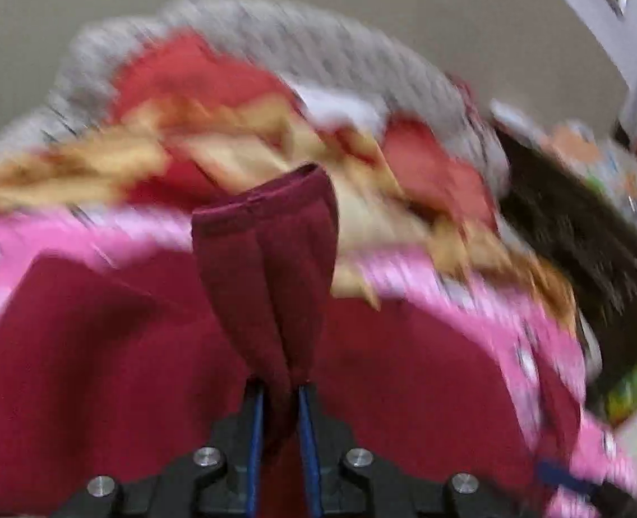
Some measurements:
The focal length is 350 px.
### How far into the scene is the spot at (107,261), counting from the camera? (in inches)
9.0 in

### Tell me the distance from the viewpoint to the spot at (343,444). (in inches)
3.1 in

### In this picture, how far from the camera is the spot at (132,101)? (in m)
0.556 m

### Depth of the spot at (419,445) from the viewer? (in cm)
20.6 cm

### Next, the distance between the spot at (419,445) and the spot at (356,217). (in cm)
20.9 cm

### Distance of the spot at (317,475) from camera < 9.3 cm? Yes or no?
yes

